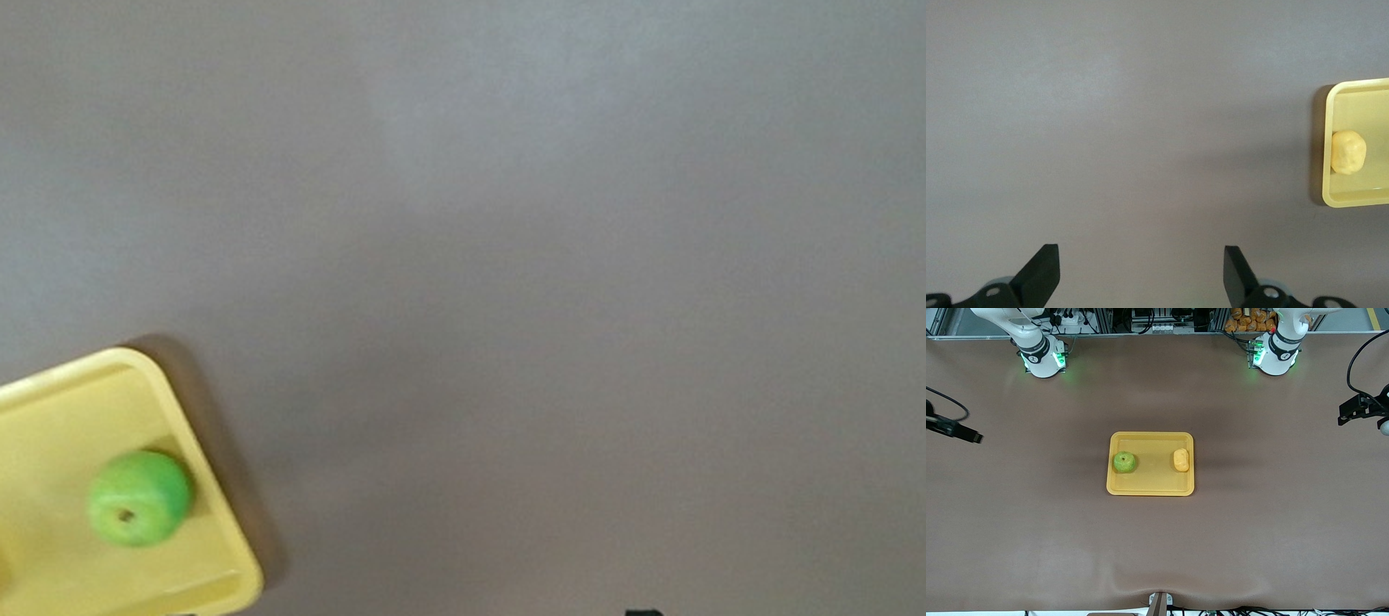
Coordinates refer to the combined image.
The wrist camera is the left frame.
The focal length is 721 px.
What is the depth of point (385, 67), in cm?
55.1
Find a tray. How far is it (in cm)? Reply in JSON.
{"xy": [40, 446], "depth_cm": 64.6}
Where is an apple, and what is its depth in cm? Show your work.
Pixel: (139, 498)
Edges: (139, 451), (139, 548)
Size in pixels = 548 - 451 = 97 px
Real size ≈ 8.1 cm
Distance from the camera = focal length · real size / size in pixels = 721 · 8.1 / 97 = 60.2 cm
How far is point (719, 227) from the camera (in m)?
0.583
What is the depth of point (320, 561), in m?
0.682
